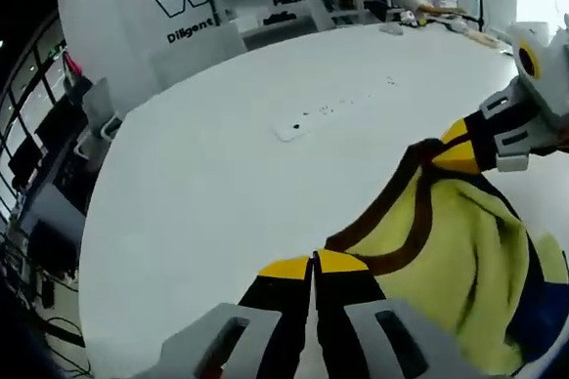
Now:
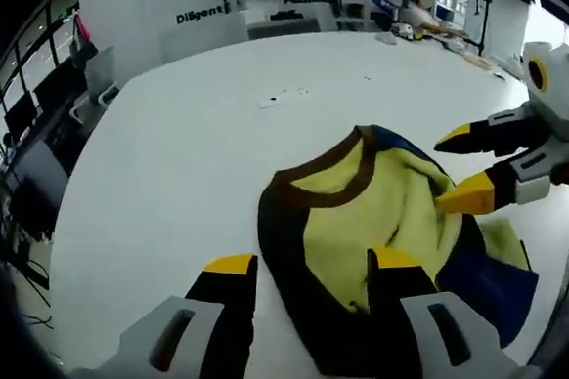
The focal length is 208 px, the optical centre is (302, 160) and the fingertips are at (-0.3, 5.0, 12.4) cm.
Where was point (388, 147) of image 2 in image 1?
[445, 182]
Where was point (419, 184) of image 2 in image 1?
[488, 224]
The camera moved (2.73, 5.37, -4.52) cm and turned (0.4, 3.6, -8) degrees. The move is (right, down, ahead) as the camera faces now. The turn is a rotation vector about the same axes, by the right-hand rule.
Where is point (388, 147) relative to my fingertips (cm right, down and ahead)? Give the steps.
Match in image 1: (445, 182)
Lens distortion: too large to triangulate
Depth by eye ≈ 22.4 cm
Right of the camera ≈ 9.9 cm
Down from the camera ≈ -1.4 cm
Offset = (right, down, depth) - fingertips = (9.9, -1.4, 22.4) - (-0.3, 5.0, 12.4) = (10.2, -6.4, 10.0) cm
Between the fingers? no
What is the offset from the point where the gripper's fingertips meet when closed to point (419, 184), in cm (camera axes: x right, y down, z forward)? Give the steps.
Match in image 1: (488, 224)
Lens distortion: too large to triangulate
Depth by eye ≈ 18.1 cm
Right of the camera ≈ 11.6 cm
Down from the camera ≈ 2.3 cm
Offset = (right, down, depth) - fingertips = (11.6, 2.3, 18.1) - (-0.3, 5.0, 12.4) = (11.9, -2.7, 5.7) cm
Between the fingers? no
